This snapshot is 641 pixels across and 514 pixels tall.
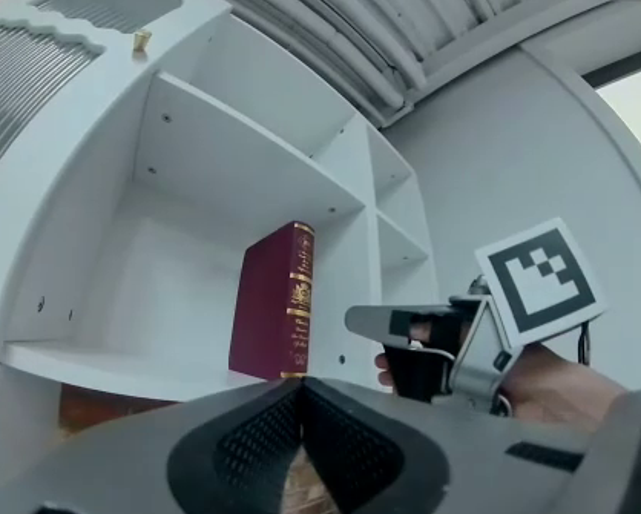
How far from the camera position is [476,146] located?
0.950 meters

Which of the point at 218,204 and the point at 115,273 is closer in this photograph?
the point at 115,273

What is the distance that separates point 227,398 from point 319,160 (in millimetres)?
639

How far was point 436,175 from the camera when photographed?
1.077 meters

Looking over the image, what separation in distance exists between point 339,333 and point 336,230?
0.202 metres

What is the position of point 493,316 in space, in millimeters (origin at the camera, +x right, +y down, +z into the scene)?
(99, 33, 115)

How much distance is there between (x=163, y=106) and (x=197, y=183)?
0.505ft

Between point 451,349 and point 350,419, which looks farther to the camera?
point 451,349

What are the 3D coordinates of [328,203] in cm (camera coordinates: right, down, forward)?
(1.6, -10.0, 42.6)

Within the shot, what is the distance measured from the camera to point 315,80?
0.484 m

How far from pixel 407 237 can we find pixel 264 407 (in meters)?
0.512

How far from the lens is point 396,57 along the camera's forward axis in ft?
2.807

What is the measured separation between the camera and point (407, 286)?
622 millimetres

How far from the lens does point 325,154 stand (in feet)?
2.005

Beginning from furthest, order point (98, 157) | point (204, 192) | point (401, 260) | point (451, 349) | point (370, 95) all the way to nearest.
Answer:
point (370, 95), point (401, 260), point (204, 192), point (98, 157), point (451, 349)

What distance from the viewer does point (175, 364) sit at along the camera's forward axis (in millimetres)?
324

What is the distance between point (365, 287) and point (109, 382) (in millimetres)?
341

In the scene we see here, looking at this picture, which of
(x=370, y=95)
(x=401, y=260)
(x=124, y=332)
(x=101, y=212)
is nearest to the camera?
(x=101, y=212)

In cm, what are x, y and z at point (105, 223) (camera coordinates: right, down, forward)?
(-32.8, -5.5, 27.1)

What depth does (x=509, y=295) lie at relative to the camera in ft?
0.370

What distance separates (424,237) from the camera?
2.092 feet

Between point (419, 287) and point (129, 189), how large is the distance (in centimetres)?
69.8
